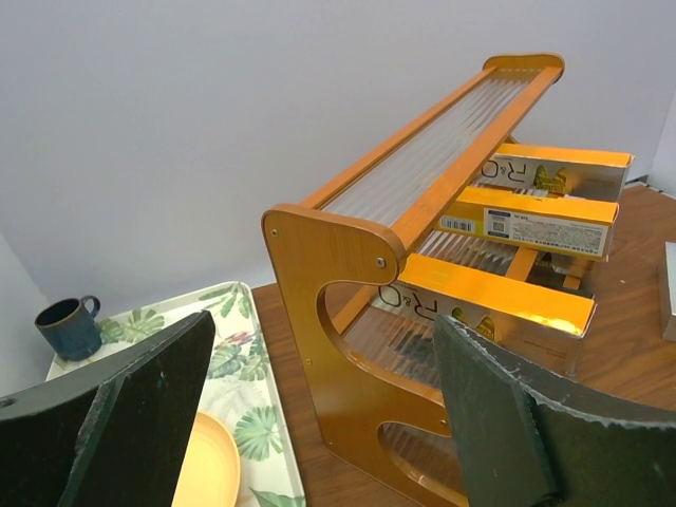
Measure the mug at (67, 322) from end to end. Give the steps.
True size ~ 9.0 cm
Opposite edges: (67, 299), (68, 360)
Size in the image = sqrt((68 - 67)**2 + (360 - 299)**2) = 61 px
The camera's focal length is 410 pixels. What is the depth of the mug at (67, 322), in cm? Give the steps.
Depth = focal length * true size / size in the image = 410 * 9.0 / 61 = 60.5 cm
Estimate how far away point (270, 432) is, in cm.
47.7
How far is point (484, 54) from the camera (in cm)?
65.2
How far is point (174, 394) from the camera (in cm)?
11.2
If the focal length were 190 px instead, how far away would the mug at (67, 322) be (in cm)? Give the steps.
Depth = focal length * true size / size in the image = 190 * 9.0 / 61 = 28.0 cm
